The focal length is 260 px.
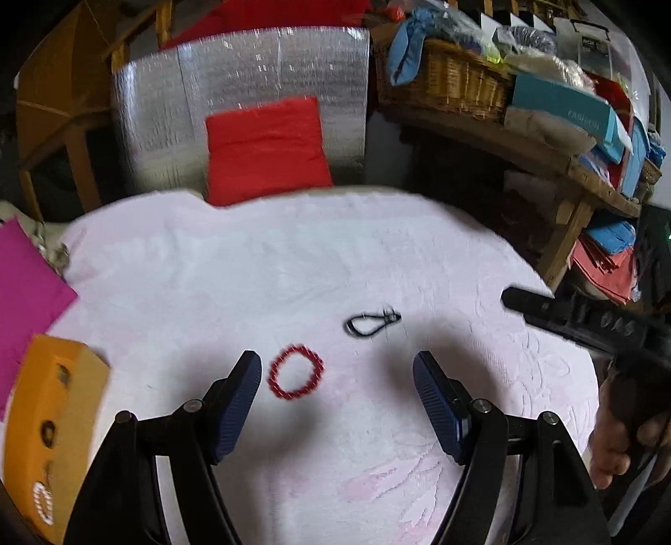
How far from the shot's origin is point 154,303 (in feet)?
1.111

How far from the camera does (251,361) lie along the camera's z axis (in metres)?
0.105

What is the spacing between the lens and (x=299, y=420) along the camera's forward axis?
0.223 m

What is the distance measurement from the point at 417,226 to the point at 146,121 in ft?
3.323

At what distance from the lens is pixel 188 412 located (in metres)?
0.067

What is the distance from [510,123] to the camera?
18.44 inches

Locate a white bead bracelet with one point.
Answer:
[43,502]

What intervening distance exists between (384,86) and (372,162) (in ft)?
1.293

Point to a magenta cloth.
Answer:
(24, 289)

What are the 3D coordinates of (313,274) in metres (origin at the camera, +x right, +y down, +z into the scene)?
(-0.032, -0.020, 0.384)

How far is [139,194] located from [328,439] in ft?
3.695

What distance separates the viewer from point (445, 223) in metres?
0.528

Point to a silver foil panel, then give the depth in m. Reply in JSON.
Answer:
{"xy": [259, 84], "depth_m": 0.671}

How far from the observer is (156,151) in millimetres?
713

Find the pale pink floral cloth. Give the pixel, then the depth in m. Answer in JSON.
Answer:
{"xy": [259, 268], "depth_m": 0.399}

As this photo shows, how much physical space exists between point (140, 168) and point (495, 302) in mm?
1204

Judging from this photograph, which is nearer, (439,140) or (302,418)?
(302,418)

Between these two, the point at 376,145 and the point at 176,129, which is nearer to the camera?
the point at 176,129

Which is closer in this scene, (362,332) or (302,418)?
(302,418)

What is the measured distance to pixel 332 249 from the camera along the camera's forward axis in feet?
1.433

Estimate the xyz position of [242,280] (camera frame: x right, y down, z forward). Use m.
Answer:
(-0.141, -0.011, 0.375)

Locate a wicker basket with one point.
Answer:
[452, 79]

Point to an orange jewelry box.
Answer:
(50, 428)
